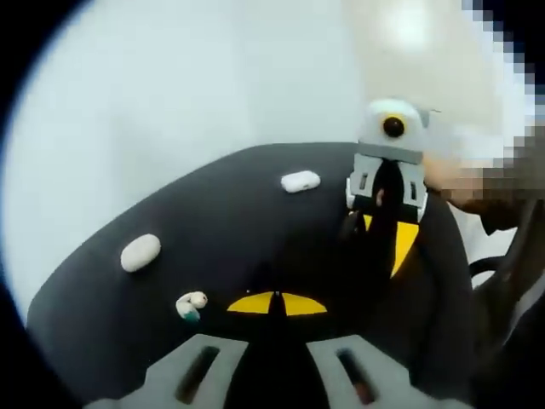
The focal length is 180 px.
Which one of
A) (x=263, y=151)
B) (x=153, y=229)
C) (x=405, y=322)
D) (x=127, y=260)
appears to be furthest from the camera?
(x=263, y=151)

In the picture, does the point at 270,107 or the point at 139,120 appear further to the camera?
the point at 270,107

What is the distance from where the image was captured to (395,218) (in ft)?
0.441

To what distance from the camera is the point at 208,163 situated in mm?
617

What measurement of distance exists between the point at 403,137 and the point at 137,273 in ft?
1.098

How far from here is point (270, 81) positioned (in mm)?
599

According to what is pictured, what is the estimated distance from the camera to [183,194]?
372mm

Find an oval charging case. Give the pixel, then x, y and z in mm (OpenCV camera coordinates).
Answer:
(140, 252), at (-162, 50, 163)

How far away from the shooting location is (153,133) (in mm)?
419

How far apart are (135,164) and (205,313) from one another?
0.504m

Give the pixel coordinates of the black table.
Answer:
(102,298)

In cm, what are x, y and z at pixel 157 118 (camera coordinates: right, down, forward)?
(-37.3, -28.4, 41.5)

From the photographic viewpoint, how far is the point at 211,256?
17.9 cm

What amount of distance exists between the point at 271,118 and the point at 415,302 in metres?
0.765

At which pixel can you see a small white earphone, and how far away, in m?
(192, 304), 0.111 m

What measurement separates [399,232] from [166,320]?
0.210m

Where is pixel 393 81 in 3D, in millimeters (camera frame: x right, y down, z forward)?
(385, -429, 389)

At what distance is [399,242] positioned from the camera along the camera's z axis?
12.0 cm

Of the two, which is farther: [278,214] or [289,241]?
[278,214]

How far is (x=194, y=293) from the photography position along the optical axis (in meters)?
0.125
